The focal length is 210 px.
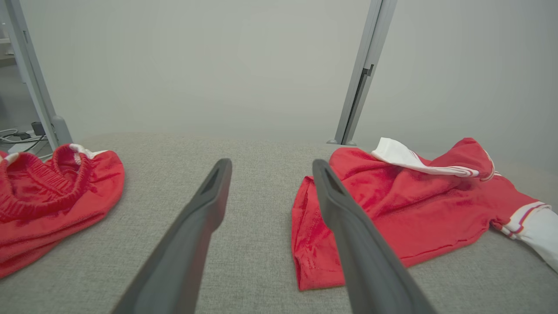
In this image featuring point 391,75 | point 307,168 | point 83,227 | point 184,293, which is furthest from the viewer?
point 391,75

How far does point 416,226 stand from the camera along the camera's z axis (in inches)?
9.64

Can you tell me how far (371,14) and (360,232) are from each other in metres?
0.683

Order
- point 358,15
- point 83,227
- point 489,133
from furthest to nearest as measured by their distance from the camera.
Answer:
point 489,133
point 358,15
point 83,227

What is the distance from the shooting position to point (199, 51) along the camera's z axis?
2.009ft

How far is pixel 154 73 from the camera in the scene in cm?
64.0

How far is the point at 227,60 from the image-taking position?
0.626 m

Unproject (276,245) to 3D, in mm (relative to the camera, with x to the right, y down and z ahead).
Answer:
(-2, 94, 213)

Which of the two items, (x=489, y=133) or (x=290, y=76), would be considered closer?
(x=290, y=76)

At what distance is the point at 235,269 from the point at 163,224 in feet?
0.307

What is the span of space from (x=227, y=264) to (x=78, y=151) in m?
0.238

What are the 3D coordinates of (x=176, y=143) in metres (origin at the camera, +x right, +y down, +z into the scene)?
(-0.186, -0.015, 0.391)

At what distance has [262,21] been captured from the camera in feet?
1.891

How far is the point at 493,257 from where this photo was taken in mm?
223

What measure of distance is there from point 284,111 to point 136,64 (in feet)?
1.550

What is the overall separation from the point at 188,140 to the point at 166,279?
1.241ft

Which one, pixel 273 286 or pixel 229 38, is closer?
pixel 273 286

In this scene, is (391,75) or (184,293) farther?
(391,75)

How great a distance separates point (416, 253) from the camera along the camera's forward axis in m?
0.213

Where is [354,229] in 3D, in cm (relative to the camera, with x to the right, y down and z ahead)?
(2.4, 2.5, 6.8)

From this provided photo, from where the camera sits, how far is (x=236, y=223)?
0.761ft

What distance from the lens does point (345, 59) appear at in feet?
2.057

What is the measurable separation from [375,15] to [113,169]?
2.272ft
